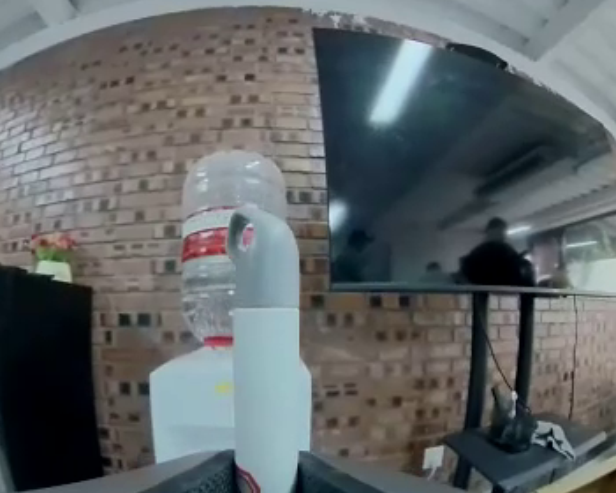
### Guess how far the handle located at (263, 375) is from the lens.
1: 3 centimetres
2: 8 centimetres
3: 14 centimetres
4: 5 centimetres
2

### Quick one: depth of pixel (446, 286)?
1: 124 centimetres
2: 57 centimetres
2

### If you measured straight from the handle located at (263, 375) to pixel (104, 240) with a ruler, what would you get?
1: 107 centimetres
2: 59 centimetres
1

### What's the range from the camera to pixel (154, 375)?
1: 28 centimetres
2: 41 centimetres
2

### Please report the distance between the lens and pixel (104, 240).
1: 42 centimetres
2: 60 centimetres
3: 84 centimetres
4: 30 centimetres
3

